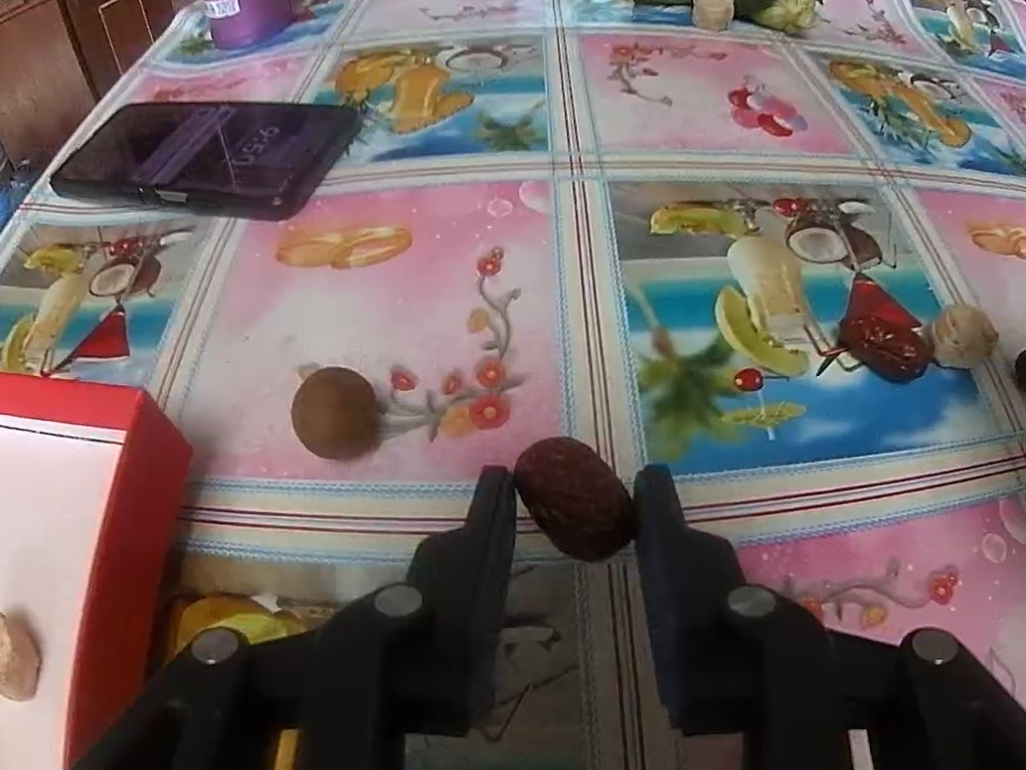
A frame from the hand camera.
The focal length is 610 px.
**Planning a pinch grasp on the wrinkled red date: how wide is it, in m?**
~0.019 metres

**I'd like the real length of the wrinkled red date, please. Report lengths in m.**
~0.028 metres

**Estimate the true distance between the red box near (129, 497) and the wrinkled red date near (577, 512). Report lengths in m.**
~0.105 metres

